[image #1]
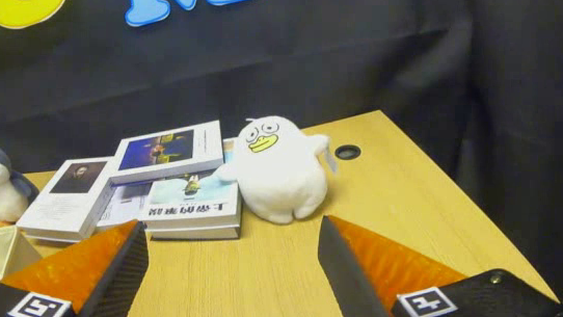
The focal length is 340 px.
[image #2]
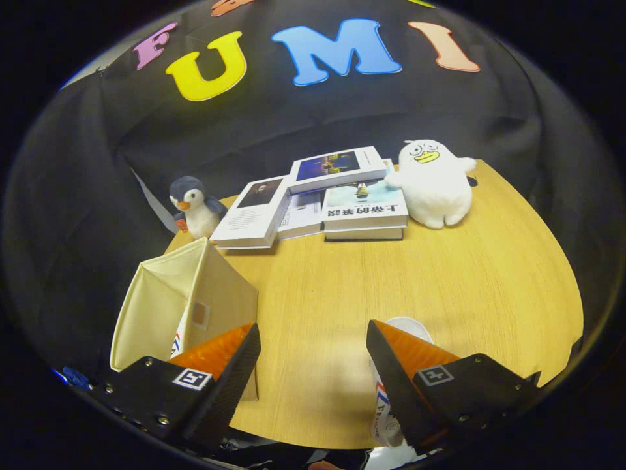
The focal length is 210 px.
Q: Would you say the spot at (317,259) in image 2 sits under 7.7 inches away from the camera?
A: no
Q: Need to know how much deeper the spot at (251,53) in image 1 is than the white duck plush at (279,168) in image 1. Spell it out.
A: eleven inches
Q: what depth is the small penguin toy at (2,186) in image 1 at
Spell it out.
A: twenty-two inches
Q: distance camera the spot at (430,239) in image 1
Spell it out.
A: twenty inches
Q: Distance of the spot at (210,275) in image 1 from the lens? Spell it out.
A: twenty inches
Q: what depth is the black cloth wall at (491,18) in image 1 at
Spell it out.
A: twenty-seven inches
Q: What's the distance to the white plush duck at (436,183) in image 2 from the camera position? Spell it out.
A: fourteen inches
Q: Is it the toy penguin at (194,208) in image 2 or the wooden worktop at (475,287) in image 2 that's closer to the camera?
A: the wooden worktop
